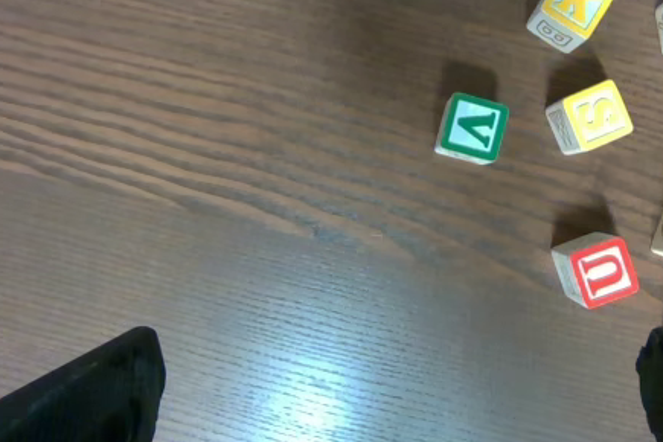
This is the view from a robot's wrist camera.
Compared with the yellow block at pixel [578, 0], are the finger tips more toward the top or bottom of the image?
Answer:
Bottom.
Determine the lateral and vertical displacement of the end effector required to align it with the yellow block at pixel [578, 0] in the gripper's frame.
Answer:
3.8 in to the right, 1.7 in up.
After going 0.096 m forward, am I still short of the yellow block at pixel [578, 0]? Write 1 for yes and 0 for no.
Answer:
1
